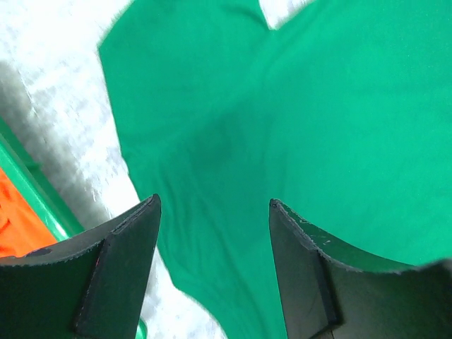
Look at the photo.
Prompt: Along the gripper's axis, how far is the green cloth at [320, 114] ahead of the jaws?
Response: Approx. 165 mm.

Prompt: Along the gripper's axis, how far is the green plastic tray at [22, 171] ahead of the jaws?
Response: Approx. 59 mm.

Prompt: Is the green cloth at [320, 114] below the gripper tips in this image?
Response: No.

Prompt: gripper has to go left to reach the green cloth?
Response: no

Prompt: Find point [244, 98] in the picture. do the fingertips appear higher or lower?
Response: The fingertips are lower in the picture.

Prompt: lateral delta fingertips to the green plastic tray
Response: From here, 160 mm to the left.

